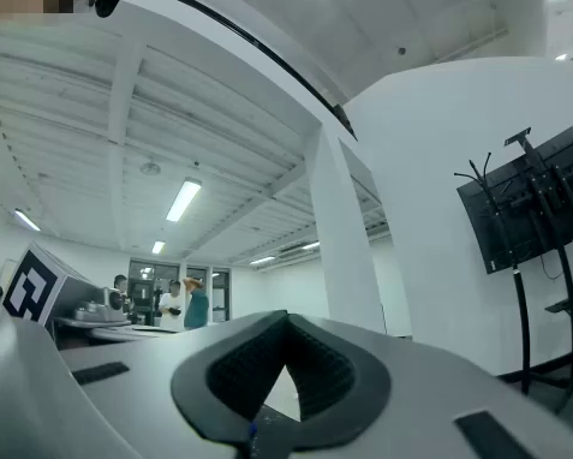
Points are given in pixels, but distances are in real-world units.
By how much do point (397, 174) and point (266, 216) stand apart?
6.560 feet

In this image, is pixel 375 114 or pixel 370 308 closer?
pixel 370 308

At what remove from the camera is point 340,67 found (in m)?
2.94

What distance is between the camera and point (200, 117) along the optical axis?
129.9 centimetres

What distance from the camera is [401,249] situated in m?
1.41

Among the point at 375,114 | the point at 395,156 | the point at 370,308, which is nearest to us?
the point at 370,308

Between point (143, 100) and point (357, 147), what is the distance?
199.7 cm

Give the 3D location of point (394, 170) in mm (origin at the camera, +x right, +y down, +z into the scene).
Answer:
(1051, -577, 1549)

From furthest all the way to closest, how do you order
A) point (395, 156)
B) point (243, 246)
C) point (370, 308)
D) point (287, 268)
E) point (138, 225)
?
point (287, 268), point (243, 246), point (138, 225), point (395, 156), point (370, 308)

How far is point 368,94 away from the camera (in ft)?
6.14

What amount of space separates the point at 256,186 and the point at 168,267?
3.43 m

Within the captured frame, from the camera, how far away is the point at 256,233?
3481 millimetres

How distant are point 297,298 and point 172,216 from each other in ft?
10.80

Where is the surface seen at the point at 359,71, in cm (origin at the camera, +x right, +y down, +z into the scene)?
(157.6, -344.6, 299.6)

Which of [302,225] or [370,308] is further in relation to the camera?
[302,225]

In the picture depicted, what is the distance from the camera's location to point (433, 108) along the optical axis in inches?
50.51

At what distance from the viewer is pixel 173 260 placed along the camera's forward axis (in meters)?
4.15

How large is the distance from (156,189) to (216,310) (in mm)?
3158

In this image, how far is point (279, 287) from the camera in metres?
4.71

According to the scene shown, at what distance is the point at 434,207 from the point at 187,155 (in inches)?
92.59

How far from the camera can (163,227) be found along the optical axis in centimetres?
293.7

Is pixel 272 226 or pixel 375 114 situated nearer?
pixel 375 114

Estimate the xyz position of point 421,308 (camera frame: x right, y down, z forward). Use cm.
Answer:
(107.9, 64.6, 119.4)
